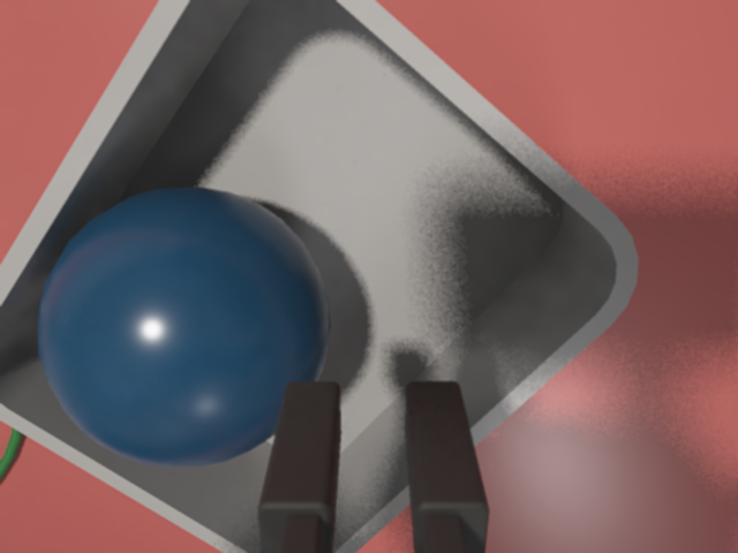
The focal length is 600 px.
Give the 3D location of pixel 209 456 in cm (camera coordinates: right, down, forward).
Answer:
(-3.4, 3.9, 12.8)

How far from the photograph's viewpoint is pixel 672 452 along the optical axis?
7.82 inches

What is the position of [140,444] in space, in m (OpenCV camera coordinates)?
(-0.047, 0.034, 0.121)

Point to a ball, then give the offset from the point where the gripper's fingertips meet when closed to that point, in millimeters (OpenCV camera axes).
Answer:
(182, 325), offset (-36, -15, 3)

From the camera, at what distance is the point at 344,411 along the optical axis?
0.637ft

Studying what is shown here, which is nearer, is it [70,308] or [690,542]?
[70,308]

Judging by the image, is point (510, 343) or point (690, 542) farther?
point (690, 542)

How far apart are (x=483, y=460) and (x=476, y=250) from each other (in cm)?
7.8

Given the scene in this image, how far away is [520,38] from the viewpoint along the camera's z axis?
0.151m

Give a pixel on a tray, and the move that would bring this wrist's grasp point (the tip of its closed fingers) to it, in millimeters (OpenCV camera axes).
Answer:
(373,218), offset (0, -41, 58)

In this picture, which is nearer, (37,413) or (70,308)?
(70,308)

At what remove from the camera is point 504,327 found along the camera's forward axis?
0.160m

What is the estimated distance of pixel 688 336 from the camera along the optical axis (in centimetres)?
18.2

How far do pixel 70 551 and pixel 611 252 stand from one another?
0.733 feet

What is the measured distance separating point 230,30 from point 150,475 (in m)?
0.118

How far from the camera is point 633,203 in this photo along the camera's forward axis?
6.55 inches

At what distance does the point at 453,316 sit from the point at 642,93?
7.9cm

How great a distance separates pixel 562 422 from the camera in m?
0.196

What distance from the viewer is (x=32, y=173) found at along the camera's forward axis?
0.559ft
